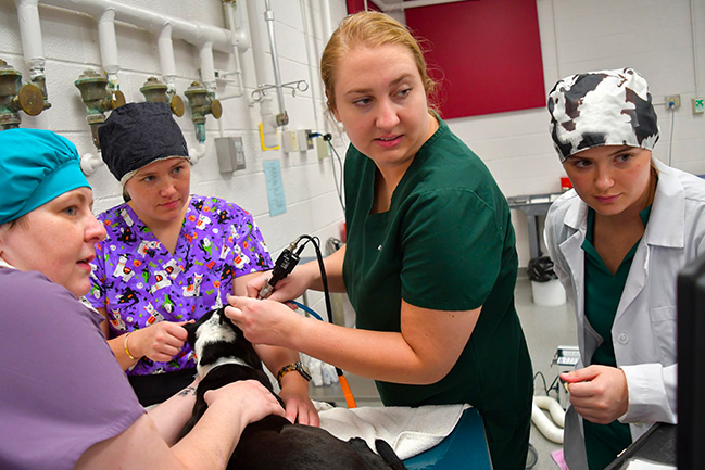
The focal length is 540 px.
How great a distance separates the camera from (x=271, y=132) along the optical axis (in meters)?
3.05

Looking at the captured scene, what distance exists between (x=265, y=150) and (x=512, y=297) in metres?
2.05

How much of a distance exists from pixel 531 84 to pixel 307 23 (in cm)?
247

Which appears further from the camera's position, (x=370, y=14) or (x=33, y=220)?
(x=370, y=14)

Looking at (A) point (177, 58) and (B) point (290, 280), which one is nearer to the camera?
(B) point (290, 280)

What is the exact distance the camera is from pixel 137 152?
54.3 inches

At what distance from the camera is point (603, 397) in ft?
3.40

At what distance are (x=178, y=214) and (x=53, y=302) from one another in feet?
2.96

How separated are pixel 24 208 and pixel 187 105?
5.39ft

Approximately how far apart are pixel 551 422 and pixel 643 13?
3.99 m

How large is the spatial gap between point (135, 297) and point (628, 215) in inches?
51.2

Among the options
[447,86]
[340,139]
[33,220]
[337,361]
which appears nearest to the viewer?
[33,220]

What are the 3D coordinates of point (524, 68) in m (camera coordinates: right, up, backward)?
(1.64, 1.59, -5.16)

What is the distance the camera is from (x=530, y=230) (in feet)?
16.1

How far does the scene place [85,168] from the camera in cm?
173

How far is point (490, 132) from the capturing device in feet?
17.7

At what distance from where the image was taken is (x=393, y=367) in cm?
109

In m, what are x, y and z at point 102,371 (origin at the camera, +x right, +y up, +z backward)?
(-0.31, -0.17, -0.66)

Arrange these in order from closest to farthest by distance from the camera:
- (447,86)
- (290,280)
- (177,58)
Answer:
(290,280) < (177,58) < (447,86)

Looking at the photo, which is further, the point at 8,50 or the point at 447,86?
the point at 447,86

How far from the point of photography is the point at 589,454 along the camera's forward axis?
4.68 feet

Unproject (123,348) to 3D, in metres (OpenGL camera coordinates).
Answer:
(-0.58, -0.29, -1.36)

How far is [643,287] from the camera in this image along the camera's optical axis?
4.00ft
